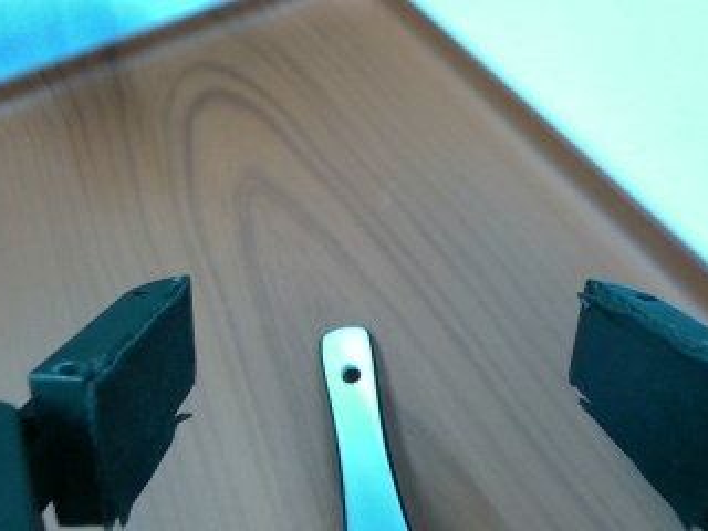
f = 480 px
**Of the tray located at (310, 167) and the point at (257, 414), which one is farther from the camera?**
Looks like the tray located at (310, 167).

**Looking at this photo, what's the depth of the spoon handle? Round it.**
It's 14 cm away.

